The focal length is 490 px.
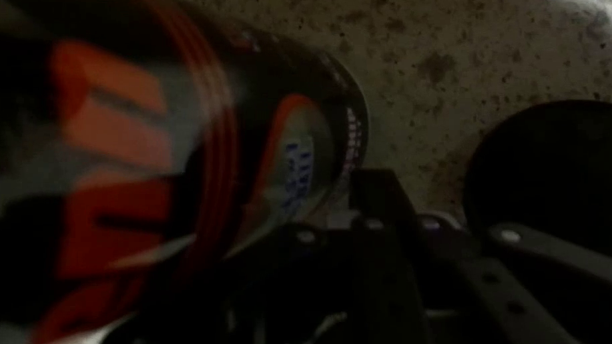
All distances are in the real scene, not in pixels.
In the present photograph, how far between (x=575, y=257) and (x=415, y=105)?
0.119m

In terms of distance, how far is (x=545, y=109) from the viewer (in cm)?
19.7

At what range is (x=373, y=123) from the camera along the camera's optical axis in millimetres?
230

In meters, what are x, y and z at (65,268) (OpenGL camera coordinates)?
(-0.035, -0.014, -0.071)

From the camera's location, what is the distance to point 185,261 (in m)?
0.097

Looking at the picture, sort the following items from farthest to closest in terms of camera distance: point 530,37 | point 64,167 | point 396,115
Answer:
point 396,115 > point 530,37 > point 64,167

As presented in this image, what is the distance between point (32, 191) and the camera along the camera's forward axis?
64 millimetres

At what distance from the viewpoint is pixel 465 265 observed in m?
0.104

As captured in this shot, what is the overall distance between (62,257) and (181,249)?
26mm

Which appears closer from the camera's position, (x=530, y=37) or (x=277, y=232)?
(x=277, y=232)

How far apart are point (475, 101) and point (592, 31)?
0.050 metres

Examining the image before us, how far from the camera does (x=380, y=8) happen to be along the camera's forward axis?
0.731ft

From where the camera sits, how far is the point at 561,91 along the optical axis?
20.1 centimetres

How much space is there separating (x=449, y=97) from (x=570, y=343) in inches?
5.91

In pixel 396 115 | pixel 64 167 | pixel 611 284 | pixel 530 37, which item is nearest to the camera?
pixel 64 167

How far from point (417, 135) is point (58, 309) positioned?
17.7 cm

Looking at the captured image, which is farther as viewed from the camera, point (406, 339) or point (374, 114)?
point (374, 114)

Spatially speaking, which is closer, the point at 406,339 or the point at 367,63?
the point at 406,339

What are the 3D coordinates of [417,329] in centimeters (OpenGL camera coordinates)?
(1.9, -2.6, -8.4)

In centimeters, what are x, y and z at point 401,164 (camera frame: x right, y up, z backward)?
(4.4, 0.4, -22.7)

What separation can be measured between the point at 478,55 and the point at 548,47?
0.087 feet

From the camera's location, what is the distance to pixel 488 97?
21.1cm

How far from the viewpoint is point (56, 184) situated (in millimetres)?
67
